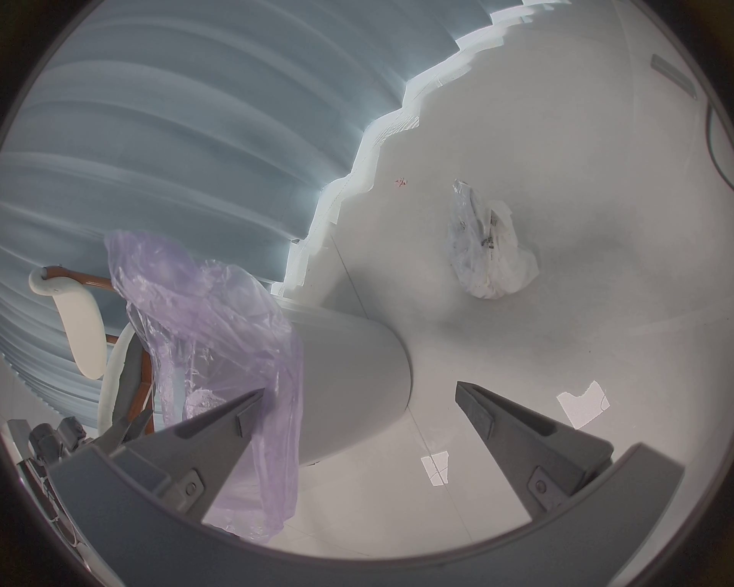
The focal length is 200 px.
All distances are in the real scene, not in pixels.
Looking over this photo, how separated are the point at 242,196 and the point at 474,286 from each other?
1.728 feet

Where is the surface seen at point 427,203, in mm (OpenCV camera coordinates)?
(100, -145, 301)

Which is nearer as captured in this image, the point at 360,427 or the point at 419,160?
the point at 360,427

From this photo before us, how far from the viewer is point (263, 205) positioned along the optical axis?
453 millimetres

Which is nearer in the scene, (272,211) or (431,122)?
(431,122)

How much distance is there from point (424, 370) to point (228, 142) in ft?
1.983

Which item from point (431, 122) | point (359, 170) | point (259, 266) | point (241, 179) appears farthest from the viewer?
point (259, 266)

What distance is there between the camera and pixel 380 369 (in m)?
0.214

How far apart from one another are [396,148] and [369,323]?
390 millimetres

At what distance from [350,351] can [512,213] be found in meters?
0.251

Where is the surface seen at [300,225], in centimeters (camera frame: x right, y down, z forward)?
(-18.6, -18.5, 52.3)

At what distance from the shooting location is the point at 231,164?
36.6 centimetres

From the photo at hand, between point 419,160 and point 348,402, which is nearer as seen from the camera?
point 348,402

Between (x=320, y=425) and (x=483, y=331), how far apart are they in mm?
194

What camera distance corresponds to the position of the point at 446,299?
0.249 meters

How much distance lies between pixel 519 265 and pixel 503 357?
0.097 metres

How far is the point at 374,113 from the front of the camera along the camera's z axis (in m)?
0.408

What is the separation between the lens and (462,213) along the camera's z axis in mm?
167

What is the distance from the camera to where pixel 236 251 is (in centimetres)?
52.6

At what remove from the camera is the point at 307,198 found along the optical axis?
52.2cm

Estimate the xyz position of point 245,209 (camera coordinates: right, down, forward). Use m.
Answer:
(-0.301, -0.205, 0.424)

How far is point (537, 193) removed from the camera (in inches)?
6.87

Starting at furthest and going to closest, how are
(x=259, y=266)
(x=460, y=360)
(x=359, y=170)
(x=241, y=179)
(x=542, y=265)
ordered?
(x=259, y=266), (x=359, y=170), (x=241, y=179), (x=460, y=360), (x=542, y=265)
